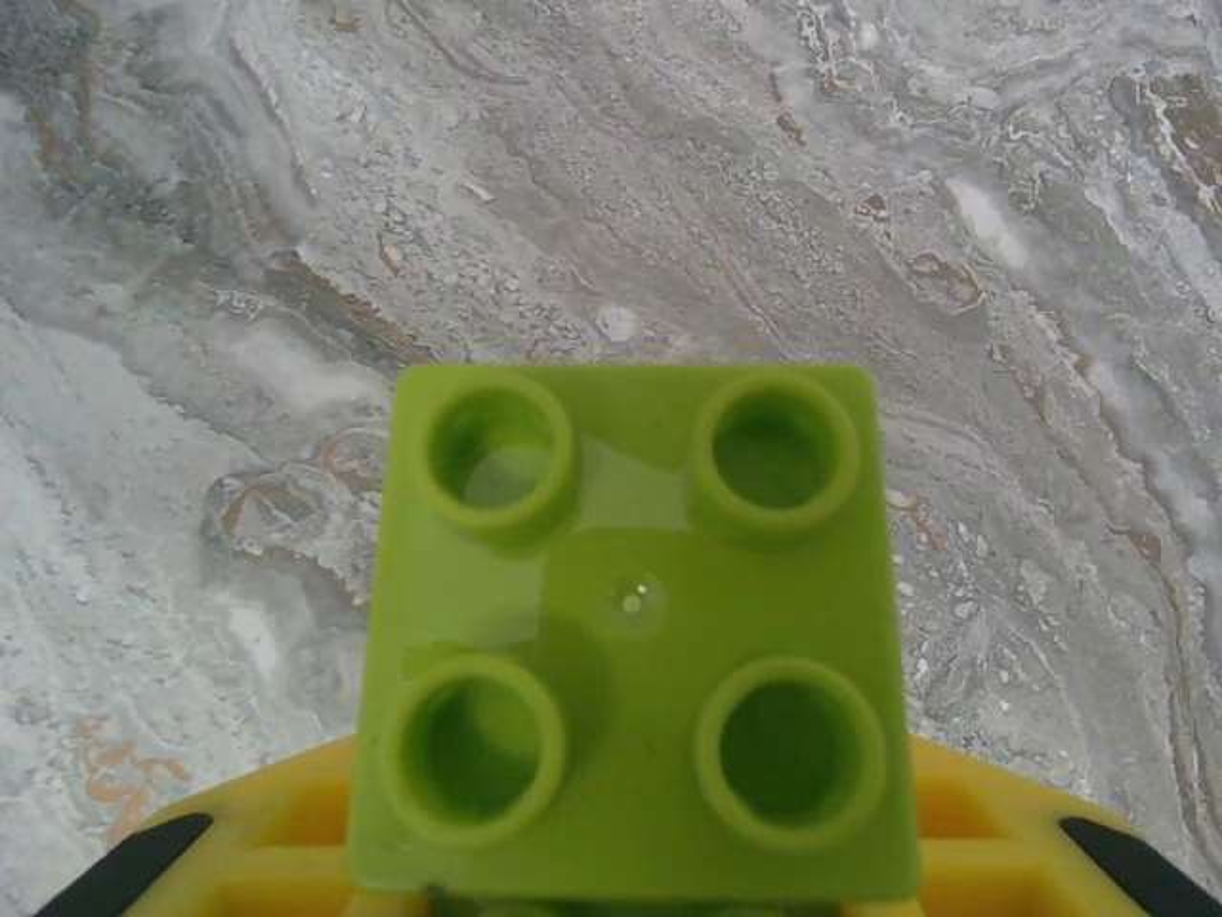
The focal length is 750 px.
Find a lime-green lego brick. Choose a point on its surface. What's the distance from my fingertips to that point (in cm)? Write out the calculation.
Where the fingertips would meet: at (630, 741), depth ~ 9.3 cm
Lime-green lego brick: at (640, 640), depth ~ 4.7 cm
Forward = object depth - fingertip depth = 4.7 - 9.3 = -4.6 cm
Right of the fingertips ~ 0.0 cm
Down from the fingertips ~ -2.4 cm
Straight-line distance = sqrt(forward**2 + right**2 + down**2) = sqrt((-4.6)**2 + 0.0**2 + (-2.4)**2) = 5.2 cm
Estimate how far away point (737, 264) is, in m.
0.206
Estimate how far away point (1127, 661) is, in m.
0.187
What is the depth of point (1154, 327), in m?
0.213
